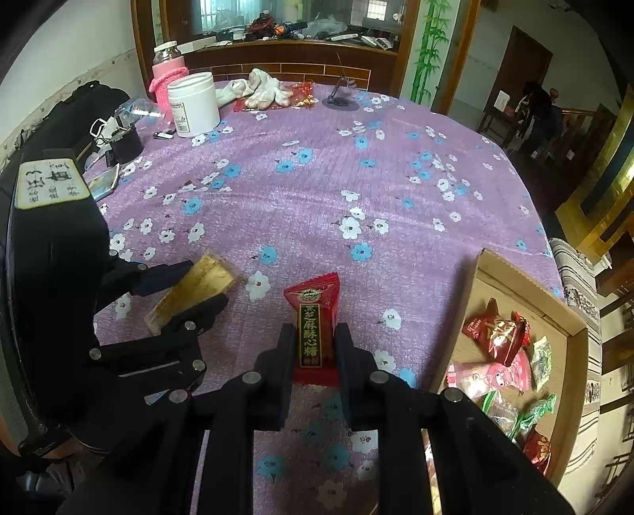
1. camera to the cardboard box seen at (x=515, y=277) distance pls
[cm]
19.1 centimeters
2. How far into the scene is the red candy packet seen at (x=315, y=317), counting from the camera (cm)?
12.4 centimeters
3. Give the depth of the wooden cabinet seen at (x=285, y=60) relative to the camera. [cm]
78.2 centimeters
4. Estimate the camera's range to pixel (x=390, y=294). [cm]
21.4 centimeters
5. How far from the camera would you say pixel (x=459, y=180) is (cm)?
32.6 centimeters
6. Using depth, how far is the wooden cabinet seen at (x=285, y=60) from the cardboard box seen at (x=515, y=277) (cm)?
114.7 centimeters
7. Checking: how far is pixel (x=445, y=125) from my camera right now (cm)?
44.0 centimeters
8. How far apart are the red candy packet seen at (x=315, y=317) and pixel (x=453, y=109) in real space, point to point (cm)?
383.4 centimeters
